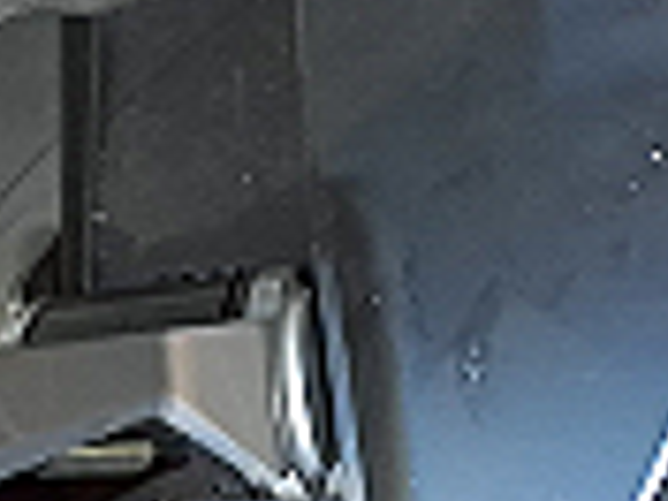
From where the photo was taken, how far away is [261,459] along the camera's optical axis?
29.6cm

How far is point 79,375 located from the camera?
18.9 centimetres

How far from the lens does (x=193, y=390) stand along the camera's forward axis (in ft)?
0.839

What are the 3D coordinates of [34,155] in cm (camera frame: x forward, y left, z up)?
(47.6, 22.8, 7.3)

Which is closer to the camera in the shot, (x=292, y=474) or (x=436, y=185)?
(x=292, y=474)

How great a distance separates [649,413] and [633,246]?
0.088 meters

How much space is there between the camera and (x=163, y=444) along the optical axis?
27.1cm

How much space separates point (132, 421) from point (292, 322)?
12.6 centimetres

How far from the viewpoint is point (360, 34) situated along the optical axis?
443 mm

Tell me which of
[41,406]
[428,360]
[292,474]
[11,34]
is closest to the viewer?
[41,406]

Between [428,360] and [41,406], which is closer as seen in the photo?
[41,406]

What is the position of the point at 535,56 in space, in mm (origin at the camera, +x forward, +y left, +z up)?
(418, -117, 115)

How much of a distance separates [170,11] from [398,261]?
288 mm

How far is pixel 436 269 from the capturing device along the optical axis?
0.405 m

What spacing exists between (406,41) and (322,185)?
106mm

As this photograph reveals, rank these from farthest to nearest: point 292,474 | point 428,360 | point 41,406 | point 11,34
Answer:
point 11,34 > point 428,360 > point 292,474 > point 41,406

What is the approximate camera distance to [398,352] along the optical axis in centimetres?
40.0

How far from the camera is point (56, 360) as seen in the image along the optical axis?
17.9cm

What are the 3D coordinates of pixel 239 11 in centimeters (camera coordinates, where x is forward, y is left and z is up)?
(51.1, 7.4, 18.7)

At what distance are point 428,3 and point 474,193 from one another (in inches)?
5.06

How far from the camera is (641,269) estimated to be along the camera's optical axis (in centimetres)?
38.7

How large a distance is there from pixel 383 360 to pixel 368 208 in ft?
0.305

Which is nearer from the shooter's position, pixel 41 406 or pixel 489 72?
pixel 41 406
